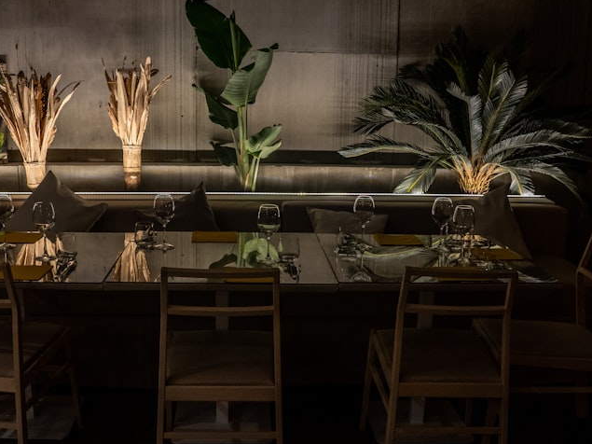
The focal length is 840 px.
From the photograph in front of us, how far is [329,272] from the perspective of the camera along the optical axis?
3188 mm

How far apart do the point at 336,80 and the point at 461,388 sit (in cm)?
321

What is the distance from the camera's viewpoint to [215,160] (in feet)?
18.8

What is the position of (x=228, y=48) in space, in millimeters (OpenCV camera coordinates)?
(-419, -1081, 5216)

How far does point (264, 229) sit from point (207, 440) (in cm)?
98

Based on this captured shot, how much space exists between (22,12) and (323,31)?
78.9 inches

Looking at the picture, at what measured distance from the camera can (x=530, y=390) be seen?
10.5ft

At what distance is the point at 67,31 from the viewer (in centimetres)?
555

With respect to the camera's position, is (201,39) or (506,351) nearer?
(506,351)

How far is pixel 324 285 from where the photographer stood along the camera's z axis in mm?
3020

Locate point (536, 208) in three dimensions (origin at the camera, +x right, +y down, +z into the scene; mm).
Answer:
(1367, -76, 4805)

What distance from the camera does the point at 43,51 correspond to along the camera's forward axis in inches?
219

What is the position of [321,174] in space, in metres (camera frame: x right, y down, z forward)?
(0.17, -0.31, 5.56)

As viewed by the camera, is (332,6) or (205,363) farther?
(332,6)

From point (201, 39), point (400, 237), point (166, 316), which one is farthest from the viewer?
point (201, 39)

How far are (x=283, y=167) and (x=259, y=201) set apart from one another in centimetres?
61

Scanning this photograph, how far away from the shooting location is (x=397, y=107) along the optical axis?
18.0 ft

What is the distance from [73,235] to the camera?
3831mm

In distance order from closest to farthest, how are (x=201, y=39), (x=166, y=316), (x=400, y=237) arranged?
(x=166, y=316) → (x=400, y=237) → (x=201, y=39)

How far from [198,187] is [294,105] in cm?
134

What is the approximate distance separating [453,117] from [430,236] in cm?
180

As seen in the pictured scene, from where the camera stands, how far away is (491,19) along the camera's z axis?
5.77 meters

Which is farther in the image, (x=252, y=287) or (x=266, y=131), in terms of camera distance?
(x=266, y=131)
